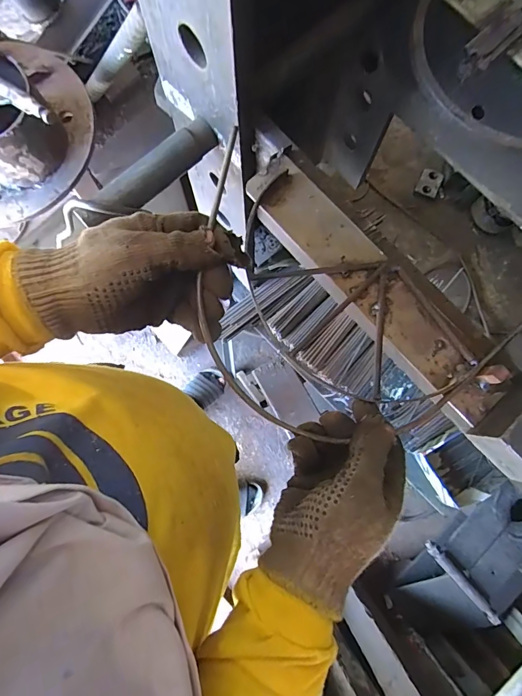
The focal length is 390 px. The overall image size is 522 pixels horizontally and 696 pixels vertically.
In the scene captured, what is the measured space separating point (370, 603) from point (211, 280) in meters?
1.26

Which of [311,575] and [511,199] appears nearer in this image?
[311,575]

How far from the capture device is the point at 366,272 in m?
0.33

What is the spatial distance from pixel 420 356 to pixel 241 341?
3.250 ft

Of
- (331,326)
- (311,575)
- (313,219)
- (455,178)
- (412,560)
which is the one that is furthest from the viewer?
(455,178)

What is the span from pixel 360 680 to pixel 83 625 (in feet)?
3.04

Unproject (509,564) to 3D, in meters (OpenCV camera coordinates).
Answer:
(0.519, 0.452, 0.817)

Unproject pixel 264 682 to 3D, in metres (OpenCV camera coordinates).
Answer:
(0.002, 0.207, 0.243)

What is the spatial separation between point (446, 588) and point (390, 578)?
203 millimetres

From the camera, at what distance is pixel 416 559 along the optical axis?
1.13m

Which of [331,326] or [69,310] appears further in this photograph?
[331,326]

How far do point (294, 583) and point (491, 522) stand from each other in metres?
0.77

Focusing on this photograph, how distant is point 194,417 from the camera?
13.72 inches

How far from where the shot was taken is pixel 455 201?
133.1 cm

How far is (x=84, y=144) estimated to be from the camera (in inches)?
18.57

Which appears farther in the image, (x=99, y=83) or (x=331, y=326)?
(x=331, y=326)

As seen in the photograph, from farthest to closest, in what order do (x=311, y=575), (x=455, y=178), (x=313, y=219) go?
(x=455, y=178)
(x=313, y=219)
(x=311, y=575)

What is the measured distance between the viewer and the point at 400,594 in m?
1.11

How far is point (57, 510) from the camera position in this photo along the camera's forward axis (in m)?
0.17

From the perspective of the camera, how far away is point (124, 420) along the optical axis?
268mm

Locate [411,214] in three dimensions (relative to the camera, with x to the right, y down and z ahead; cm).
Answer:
(52.0, -46.0, 135.5)

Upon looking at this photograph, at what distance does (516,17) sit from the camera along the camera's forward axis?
0.36 meters

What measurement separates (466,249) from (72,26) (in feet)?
4.05
